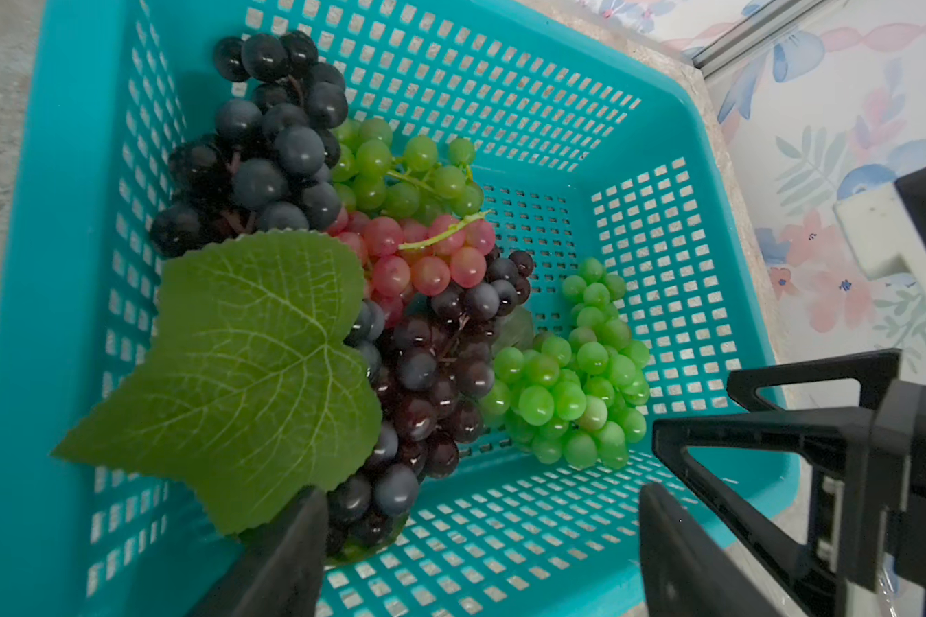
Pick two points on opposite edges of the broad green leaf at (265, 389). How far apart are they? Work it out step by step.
Real span ~ 7.0 cm
Edges: (156, 324), (371, 452)
Span in pixels = sqrt((371 - 156)**2 + (452 - 324)**2) = 250 px
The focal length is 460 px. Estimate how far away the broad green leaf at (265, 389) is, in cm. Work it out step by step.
Distance = focal length * real span / span in pixels = 460 * 7.0 / 250 = 12.9 cm
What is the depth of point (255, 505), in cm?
12.2
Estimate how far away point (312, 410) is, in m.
0.133
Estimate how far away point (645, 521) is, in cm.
8.9
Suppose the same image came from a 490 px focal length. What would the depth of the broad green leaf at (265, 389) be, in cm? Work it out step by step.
Distance = focal length * real span / span in pixels = 490 * 7.0 / 250 = 13.7 cm
